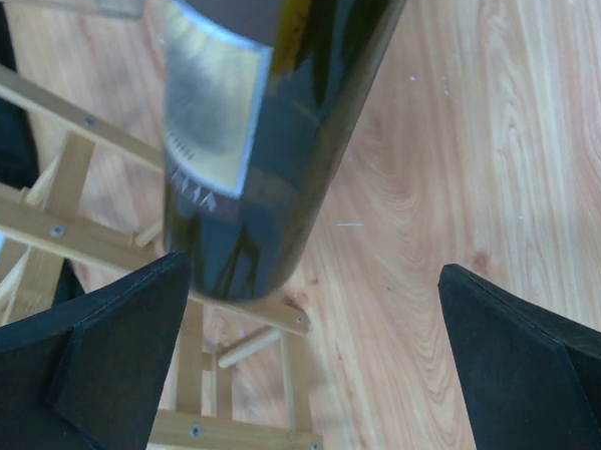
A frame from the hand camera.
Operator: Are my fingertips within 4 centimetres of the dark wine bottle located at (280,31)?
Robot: No.
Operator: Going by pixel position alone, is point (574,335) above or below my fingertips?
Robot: Below.
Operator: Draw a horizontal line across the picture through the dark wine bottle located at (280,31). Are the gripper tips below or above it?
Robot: Below.
